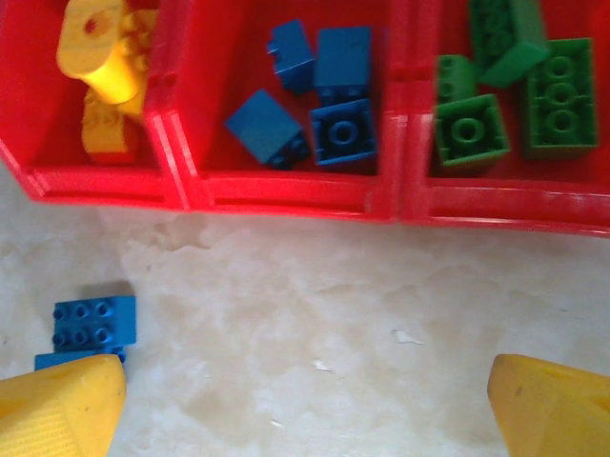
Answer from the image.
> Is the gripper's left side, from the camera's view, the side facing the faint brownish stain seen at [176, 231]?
Yes
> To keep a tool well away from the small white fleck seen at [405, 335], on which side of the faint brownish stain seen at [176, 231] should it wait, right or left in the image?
Left
